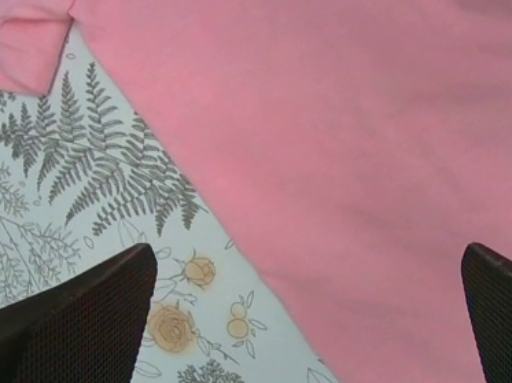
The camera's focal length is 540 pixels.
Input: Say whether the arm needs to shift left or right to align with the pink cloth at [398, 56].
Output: From what I can see, right.
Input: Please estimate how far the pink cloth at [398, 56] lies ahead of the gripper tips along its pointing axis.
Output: Roughly 0.146 m.
